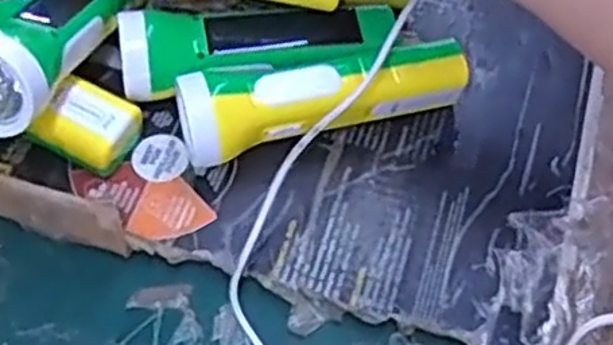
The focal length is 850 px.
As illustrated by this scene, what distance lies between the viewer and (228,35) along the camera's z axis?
0.513m

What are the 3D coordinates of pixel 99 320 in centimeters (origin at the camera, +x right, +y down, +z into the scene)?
(-11.2, 8.0, 46.0)

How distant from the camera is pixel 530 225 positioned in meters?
0.481

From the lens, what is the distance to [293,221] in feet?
1.564

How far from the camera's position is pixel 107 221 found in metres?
0.438

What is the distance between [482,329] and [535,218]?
0.244 ft

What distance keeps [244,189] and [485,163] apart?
5.66 inches

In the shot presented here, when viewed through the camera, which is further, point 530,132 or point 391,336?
point 530,132

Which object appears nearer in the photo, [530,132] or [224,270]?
[224,270]

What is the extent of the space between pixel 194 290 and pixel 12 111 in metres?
0.135

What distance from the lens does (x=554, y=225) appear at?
48.2 centimetres

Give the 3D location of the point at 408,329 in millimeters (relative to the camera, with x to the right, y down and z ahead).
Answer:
(55, 84, 455)

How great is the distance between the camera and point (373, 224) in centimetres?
48.0

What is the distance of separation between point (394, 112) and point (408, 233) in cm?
7.5

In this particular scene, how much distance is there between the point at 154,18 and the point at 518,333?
0.878ft

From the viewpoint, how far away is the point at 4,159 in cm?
49.6

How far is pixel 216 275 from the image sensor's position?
471mm

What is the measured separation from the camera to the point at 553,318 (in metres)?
0.454

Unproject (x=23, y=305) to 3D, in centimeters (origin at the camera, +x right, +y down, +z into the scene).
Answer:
(-15.3, 7.2, 46.3)

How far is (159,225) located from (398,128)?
0.504 feet
